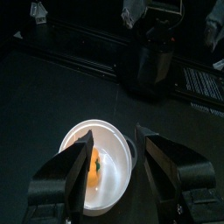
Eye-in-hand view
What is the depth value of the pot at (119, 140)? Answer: 248 millimeters
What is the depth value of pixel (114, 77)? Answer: 431 millimeters
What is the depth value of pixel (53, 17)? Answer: 582 millimeters
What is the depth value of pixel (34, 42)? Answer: 475 millimeters
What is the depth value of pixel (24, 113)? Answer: 322 millimeters
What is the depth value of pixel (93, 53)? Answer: 495 millimeters
